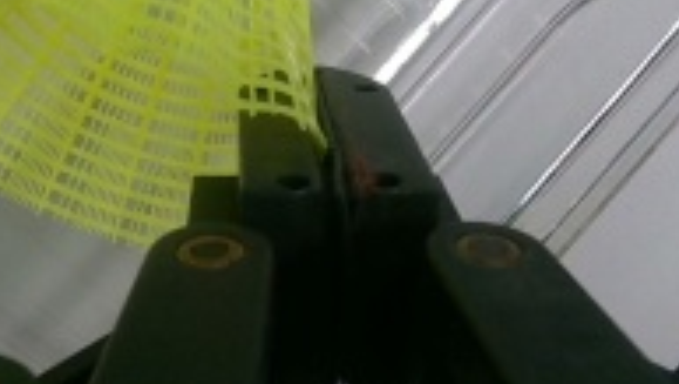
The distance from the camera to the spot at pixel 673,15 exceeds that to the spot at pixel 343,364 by 12.4 centimeters.
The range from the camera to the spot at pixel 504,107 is 19.1 centimeters.
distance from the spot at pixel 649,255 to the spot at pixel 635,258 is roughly 0.5 centimeters
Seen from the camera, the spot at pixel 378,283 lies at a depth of 8.8 centimeters.
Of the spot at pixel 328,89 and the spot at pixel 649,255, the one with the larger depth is the spot at pixel 649,255.
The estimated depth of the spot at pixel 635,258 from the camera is 20.5 centimeters.
